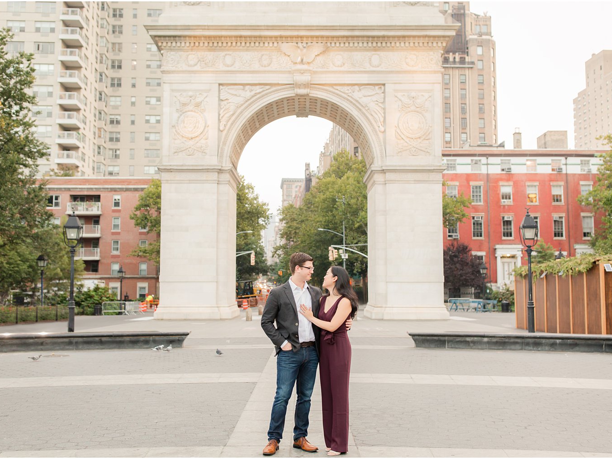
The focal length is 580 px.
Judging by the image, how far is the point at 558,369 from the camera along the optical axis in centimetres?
1156

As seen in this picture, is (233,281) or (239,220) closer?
(233,281)

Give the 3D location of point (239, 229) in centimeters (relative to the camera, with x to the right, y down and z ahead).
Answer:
(-690, 5, 6044)

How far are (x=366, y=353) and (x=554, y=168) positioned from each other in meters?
49.6

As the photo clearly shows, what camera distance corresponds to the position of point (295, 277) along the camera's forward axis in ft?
20.6

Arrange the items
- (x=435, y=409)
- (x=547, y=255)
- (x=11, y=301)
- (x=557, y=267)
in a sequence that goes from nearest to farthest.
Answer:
(x=435, y=409), (x=557, y=267), (x=11, y=301), (x=547, y=255)

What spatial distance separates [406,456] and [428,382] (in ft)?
14.3

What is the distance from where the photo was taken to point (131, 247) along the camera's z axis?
60467 mm

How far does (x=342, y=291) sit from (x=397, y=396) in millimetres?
3471

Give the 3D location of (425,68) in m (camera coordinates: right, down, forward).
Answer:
(5.80, -7.79, 28.02)

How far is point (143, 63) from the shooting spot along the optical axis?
79796 millimetres

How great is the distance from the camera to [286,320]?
20.2ft

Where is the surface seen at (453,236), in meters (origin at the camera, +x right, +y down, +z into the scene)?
(14.64, 0.72, 57.52)

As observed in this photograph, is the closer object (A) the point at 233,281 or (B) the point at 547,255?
(A) the point at 233,281

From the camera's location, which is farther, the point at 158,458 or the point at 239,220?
the point at 239,220

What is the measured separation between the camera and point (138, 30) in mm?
79731

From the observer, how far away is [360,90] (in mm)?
28072

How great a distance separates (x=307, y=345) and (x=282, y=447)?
44.8 inches

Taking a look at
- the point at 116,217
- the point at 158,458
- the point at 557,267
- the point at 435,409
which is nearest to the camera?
the point at 158,458

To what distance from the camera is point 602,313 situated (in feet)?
56.0

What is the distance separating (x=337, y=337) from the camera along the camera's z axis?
608 centimetres

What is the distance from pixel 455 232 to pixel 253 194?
2130 centimetres

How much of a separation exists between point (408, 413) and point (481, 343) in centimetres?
792
